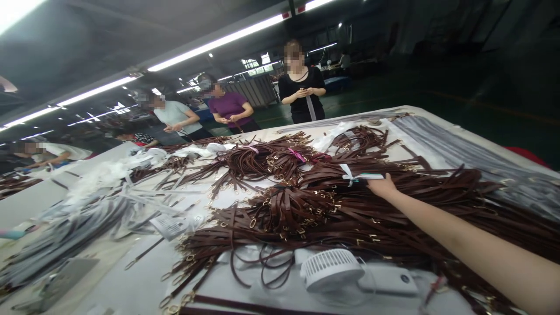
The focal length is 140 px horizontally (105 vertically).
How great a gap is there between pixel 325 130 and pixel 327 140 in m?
0.30

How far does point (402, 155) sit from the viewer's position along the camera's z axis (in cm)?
84.8

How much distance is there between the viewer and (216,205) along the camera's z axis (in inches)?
34.36

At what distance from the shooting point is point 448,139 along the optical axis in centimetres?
87.2

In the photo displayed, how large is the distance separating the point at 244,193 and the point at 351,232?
63.6 centimetres

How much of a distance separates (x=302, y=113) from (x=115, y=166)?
245.3cm

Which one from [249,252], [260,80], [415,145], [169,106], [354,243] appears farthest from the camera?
[260,80]

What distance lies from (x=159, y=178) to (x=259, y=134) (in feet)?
3.96

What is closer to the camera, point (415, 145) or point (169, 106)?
point (415, 145)

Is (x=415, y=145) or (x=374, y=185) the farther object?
(x=415, y=145)

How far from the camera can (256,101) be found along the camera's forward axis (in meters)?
5.92

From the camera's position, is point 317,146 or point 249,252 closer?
point 249,252

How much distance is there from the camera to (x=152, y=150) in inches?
72.73

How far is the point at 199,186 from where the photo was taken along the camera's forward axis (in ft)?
3.65

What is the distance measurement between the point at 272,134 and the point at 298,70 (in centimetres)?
83.5

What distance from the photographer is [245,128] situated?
177.9 cm

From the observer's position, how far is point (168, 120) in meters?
1.85

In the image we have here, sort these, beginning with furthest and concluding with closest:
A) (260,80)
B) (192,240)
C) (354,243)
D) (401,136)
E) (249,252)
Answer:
(260,80) → (401,136) → (192,240) → (249,252) → (354,243)

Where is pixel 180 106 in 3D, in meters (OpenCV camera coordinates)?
(-1.426, -0.939, 1.878)

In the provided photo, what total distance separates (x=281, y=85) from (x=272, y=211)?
1.58 meters

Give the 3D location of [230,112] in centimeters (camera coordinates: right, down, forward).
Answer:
(-67.6, -75.2, 169.2)

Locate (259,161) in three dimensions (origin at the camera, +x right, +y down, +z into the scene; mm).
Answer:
(-212, 30, 1123)

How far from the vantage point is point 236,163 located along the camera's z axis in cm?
104.2
